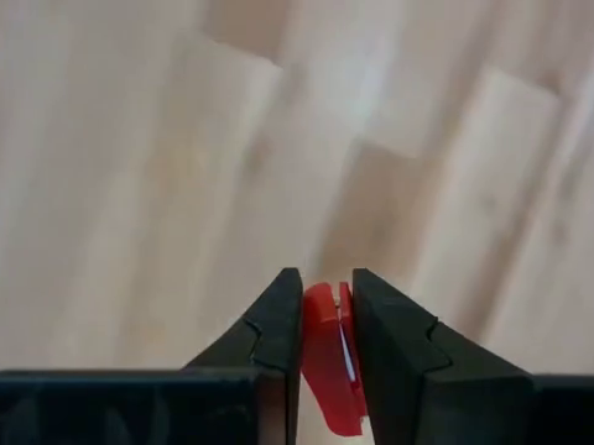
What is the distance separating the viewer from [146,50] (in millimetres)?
177

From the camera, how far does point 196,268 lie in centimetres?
18.3

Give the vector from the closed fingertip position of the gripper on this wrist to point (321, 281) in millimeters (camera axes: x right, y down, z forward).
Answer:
(3, 7, 77)

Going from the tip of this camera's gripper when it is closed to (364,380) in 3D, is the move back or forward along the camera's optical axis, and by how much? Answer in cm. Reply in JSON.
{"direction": "back", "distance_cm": 2.2}

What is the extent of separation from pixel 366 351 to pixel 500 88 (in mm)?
156

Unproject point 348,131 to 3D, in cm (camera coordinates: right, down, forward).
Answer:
(2.3, -4.1, 18.3)

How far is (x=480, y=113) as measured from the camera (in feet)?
0.609

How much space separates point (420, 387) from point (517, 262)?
0.156 m

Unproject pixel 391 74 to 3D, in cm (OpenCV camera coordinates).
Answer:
(4.3, -6.7, 18.3)

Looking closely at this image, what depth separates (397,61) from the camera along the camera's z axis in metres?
0.182

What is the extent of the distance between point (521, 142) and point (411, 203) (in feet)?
0.193

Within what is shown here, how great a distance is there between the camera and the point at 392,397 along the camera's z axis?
0.071 metres

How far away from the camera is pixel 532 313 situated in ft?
0.632

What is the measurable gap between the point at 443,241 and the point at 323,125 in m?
0.078

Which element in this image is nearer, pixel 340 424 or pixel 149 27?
pixel 340 424

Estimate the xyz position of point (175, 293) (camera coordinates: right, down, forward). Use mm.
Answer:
(-56, 33, 184)

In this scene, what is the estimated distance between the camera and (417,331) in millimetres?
71

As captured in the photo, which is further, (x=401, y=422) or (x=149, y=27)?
(x=149, y=27)

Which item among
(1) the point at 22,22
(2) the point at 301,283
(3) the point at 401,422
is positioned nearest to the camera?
(3) the point at 401,422

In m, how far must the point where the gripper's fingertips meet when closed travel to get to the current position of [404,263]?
0.089

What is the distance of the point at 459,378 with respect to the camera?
0.185 feet

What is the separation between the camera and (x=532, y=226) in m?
0.190

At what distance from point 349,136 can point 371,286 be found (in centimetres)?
10.5

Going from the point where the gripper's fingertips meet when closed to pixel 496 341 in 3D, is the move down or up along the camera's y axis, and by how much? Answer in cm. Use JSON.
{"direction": "down", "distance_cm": 3.7}

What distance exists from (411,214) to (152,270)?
0.122 m

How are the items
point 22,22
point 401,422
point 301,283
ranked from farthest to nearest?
point 22,22, point 301,283, point 401,422
